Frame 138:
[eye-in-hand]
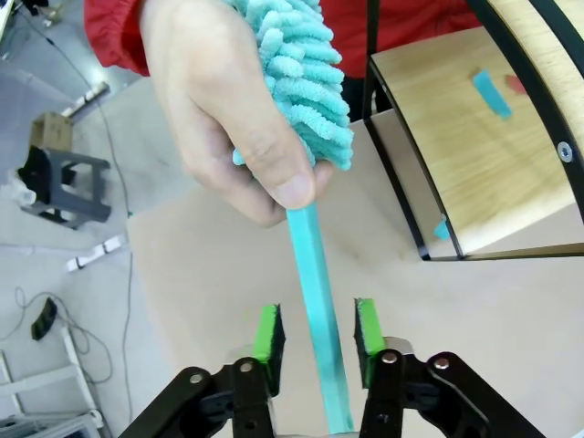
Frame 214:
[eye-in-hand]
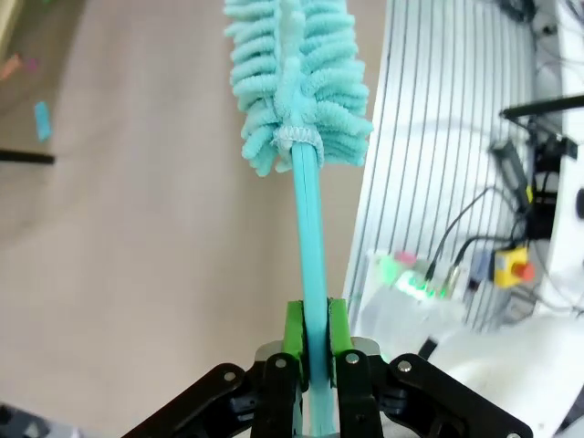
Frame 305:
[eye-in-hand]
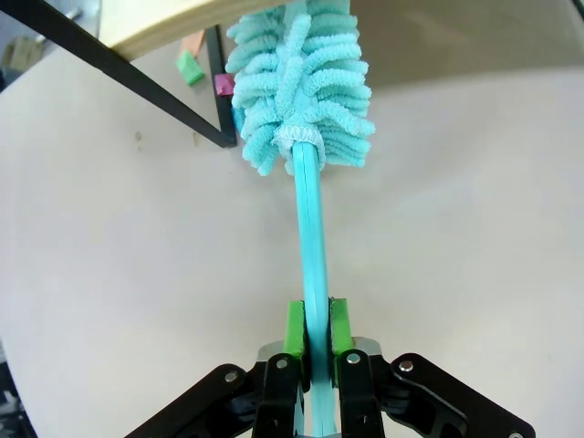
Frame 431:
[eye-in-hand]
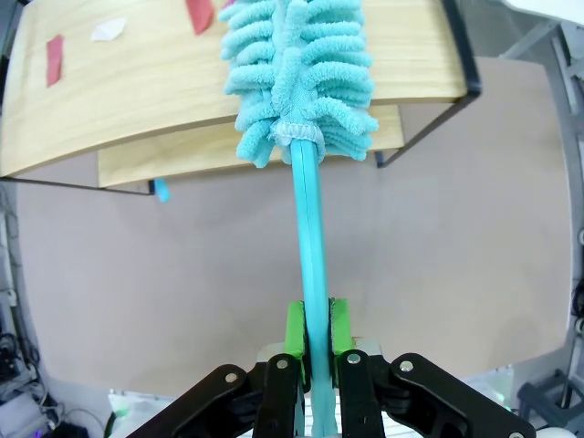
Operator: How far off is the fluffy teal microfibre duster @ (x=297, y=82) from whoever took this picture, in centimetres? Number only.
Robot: 12.5
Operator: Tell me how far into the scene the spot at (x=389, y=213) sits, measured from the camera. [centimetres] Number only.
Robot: 53.3
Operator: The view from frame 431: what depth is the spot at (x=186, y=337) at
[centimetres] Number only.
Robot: 56.2
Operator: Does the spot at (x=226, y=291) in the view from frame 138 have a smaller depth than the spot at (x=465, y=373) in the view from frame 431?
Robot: yes
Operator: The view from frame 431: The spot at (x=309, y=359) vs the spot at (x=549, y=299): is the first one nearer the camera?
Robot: yes
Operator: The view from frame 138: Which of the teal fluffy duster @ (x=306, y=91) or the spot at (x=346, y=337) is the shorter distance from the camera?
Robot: teal fluffy duster @ (x=306, y=91)
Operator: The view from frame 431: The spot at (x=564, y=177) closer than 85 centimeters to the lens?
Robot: yes
